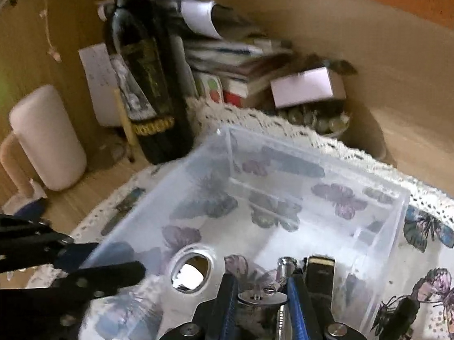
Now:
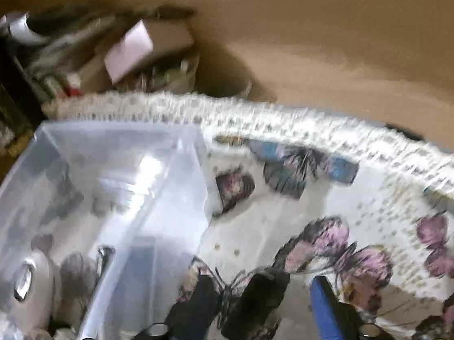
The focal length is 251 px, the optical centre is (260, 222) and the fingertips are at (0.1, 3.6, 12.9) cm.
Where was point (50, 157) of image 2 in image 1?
[222, 156]
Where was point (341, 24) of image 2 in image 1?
out of view
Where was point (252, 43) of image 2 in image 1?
[390, 115]
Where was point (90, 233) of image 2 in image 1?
[253, 240]
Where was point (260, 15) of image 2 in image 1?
[406, 97]
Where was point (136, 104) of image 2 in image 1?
[305, 138]
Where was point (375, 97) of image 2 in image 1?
out of view
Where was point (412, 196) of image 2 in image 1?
out of view
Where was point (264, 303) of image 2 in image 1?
[406, 319]
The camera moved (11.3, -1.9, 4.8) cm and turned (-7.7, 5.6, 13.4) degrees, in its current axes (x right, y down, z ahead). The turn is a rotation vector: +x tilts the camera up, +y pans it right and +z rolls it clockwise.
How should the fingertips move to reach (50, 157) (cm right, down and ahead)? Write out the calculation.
In image 1: (222, 156)
Lens distortion: too large to triangulate
Depth by eye ≈ 15.6 cm
Right of the camera ≈ -18.3 cm
Down from the camera ≈ -5.7 cm
From the fingertips = (right, down, depth) − fingertips = (-18.3, -5.7, 15.6) − (0.1, 3.6, 12.9) = (-18.4, -9.3, 2.7) cm
Between the fingers? no
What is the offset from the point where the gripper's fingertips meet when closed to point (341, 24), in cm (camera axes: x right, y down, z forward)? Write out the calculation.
In image 1: out of view, so can't triangulate
Depth by eye ≈ 16.6 cm
Right of the camera ≈ 7.3 cm
Down from the camera ≈ -17.9 cm
From the fingertips = (right, down, depth) − fingertips = (7.3, -17.9, 16.6) − (0.1, 3.6, 12.9) = (7.2, -21.5, 3.7) cm
Between the fingers? no
